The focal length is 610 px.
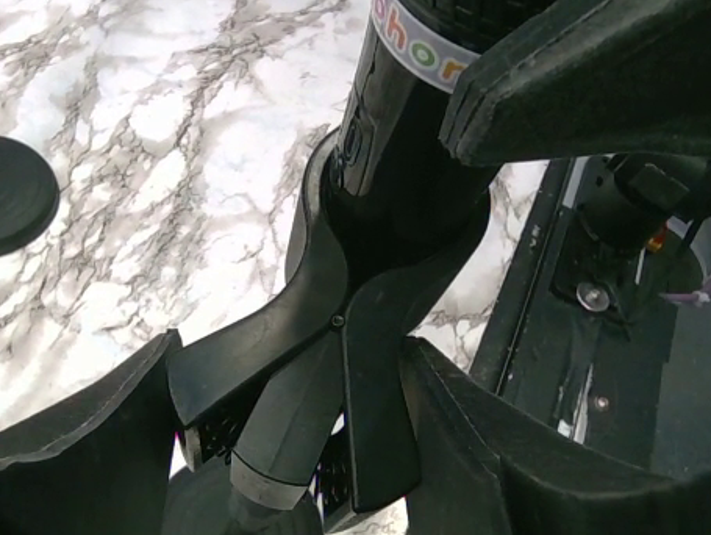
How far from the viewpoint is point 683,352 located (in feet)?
1.761

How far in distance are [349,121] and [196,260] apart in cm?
36.5

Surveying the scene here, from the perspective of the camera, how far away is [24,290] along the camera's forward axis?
41.5 cm

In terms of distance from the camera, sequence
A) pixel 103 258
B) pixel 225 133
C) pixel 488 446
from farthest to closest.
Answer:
pixel 225 133
pixel 103 258
pixel 488 446

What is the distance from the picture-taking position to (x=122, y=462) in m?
0.096

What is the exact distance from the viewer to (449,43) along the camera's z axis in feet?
0.280

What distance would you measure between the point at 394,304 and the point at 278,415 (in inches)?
1.40

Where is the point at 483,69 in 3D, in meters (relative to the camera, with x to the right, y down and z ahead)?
(0.015, -0.023, 0.073)

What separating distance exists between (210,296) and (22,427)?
0.369 metres

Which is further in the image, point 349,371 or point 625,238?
point 625,238

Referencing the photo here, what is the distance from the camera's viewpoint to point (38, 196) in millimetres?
445

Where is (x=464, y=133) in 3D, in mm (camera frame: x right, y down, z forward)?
(13, -16, 76)

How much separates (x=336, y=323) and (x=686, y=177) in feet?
1.449

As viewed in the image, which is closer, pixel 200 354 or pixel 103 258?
pixel 200 354

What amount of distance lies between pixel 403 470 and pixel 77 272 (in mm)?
380

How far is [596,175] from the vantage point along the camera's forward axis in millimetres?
639

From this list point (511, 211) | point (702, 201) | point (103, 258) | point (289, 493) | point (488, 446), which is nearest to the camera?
point (488, 446)

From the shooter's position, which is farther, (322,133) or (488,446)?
(322,133)

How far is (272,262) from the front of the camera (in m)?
0.482

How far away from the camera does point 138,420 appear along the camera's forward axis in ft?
0.346

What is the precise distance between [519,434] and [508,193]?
530 millimetres

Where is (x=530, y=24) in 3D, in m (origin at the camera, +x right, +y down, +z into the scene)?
(0.020, -0.028, 0.071)

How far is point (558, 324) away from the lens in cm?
52.2
